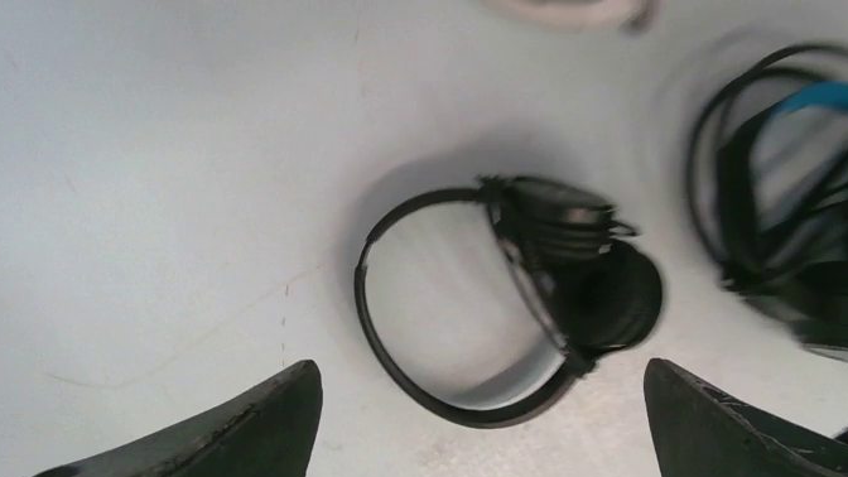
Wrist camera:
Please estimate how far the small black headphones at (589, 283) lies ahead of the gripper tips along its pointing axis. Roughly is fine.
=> 13 centimeters.
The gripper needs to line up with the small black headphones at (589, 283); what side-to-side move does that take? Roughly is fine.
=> Right by 6 centimeters.
